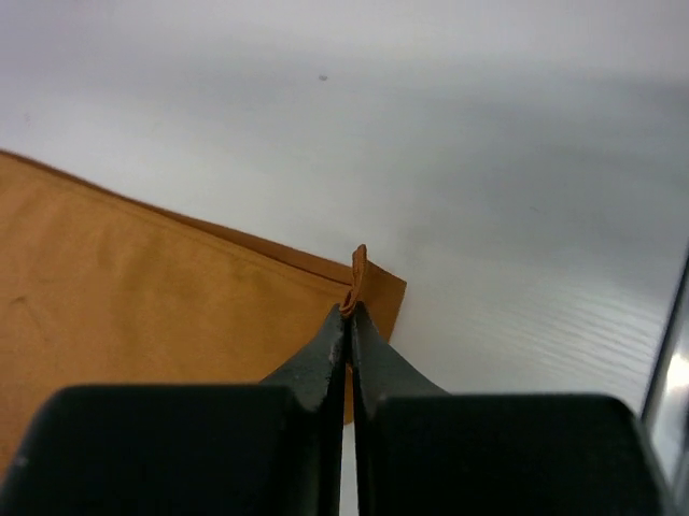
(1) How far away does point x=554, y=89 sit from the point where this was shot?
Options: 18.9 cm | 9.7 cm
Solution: 18.9 cm
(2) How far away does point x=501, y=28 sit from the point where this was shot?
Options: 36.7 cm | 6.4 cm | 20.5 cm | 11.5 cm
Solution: 20.5 cm
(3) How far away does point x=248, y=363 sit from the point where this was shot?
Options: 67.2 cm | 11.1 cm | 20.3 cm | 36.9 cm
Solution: 20.3 cm
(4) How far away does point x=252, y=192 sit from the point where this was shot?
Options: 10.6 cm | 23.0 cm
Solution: 23.0 cm
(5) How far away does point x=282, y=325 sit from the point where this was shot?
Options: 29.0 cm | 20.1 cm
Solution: 20.1 cm
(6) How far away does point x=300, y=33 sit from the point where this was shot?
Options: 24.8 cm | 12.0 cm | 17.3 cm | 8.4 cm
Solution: 24.8 cm
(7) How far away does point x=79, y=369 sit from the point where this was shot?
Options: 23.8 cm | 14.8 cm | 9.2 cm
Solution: 23.8 cm
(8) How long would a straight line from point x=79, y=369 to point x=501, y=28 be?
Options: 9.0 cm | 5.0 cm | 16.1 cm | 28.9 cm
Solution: 28.9 cm
